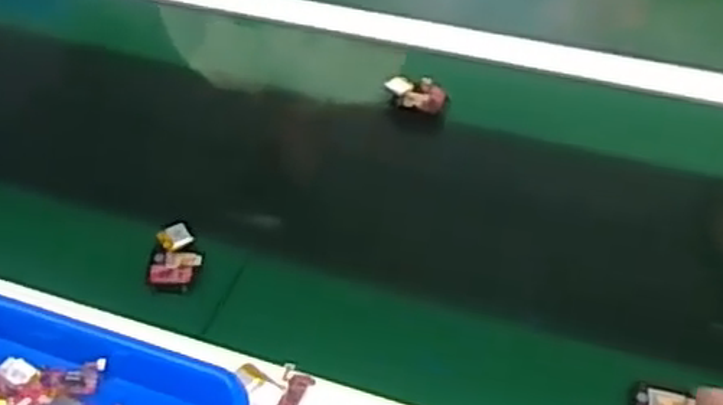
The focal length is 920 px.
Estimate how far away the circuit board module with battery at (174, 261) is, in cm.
69.7
